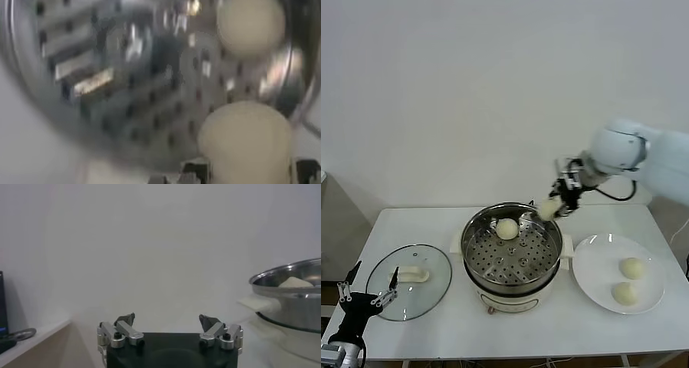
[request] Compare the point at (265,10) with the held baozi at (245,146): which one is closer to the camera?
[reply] the held baozi at (245,146)
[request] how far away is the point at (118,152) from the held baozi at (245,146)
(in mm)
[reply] 162 millimeters
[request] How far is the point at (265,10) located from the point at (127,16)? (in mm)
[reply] 135 millimeters
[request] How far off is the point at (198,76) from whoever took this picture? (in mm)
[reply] 374 millimeters
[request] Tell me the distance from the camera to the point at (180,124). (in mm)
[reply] 368 millimeters
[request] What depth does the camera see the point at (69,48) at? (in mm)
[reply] 351 millimeters
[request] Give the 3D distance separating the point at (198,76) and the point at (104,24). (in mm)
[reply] 104 millimeters
